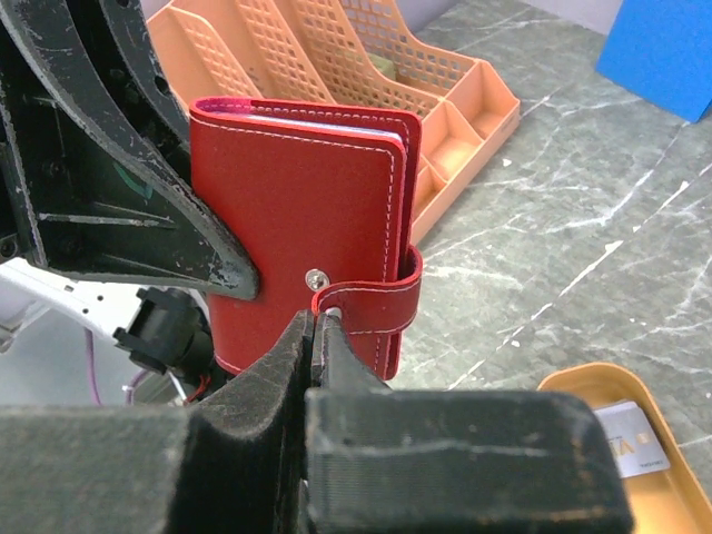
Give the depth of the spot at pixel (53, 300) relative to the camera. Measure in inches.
It's 17.9 in away.
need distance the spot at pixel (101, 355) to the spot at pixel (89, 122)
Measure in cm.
The distance is about 61.5 cm.
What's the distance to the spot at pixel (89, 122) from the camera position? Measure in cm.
Somewhere near 14.5 cm.
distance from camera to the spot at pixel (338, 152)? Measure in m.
The depth is 0.138 m.
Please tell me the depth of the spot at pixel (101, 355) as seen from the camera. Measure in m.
The spot at pixel (101, 355) sits about 0.667 m away.
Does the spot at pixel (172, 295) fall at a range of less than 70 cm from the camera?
Yep.
